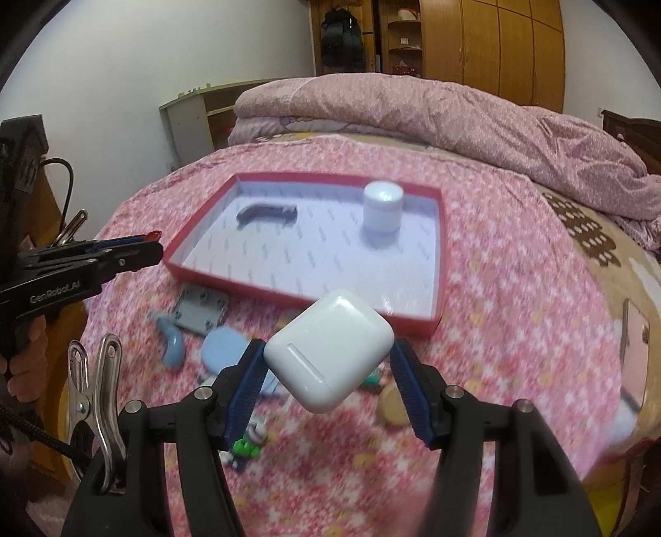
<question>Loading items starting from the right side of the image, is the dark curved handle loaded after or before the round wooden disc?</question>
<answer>After.</answer>
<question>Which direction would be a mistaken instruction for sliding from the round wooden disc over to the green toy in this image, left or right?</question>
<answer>Right.</answer>
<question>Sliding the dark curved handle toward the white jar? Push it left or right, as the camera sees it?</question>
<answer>Right.</answer>
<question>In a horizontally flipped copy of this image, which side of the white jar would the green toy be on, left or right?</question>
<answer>Right.</answer>
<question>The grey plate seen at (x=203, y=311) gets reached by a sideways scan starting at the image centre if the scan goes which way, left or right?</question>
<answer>Left.</answer>
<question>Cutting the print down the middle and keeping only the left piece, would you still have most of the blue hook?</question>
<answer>Yes.</answer>
